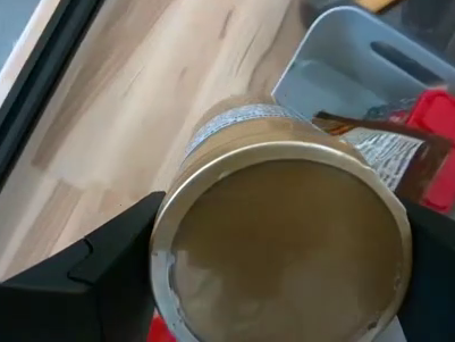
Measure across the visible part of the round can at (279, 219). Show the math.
True size ≈ 5.4 cm
Edges: (156, 219), (407, 219)
Apparent size = 407 - 156 = 251 px
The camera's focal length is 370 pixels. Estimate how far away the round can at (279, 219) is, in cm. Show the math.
Distance = focal length × true size / apparent size = 370 × 5.4 / 251 = 8.0 cm
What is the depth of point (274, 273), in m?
0.081
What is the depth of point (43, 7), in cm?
26.5
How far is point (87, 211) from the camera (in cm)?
27.1
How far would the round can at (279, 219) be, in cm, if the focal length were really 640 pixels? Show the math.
Distance = focal length × true size / apparent size = 640 × 5.4 / 251 = 13.8 cm
